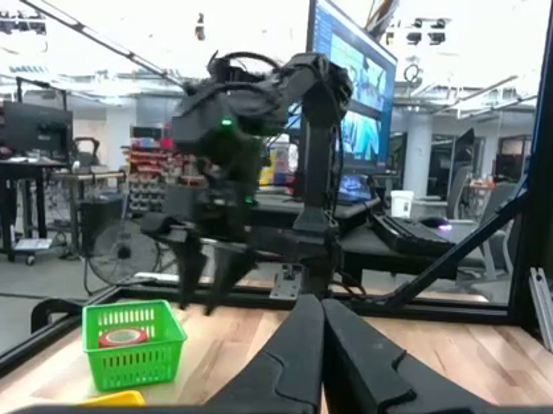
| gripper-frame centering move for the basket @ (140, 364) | left by 16.8 centimetres / down by 23.5 centimetres |
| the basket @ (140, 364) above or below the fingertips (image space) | below |
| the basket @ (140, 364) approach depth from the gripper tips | 30.4 centimetres |
